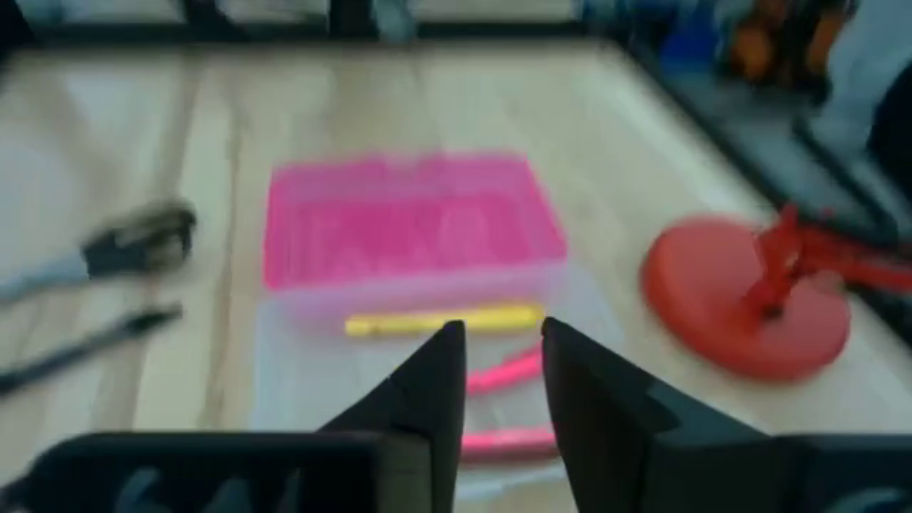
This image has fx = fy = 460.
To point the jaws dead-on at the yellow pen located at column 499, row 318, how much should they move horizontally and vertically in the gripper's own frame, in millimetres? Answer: Right: 19 millimetres and down: 97 millimetres
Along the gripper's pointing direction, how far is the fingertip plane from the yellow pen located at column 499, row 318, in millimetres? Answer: 193 millimetres
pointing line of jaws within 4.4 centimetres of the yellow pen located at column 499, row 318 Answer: No
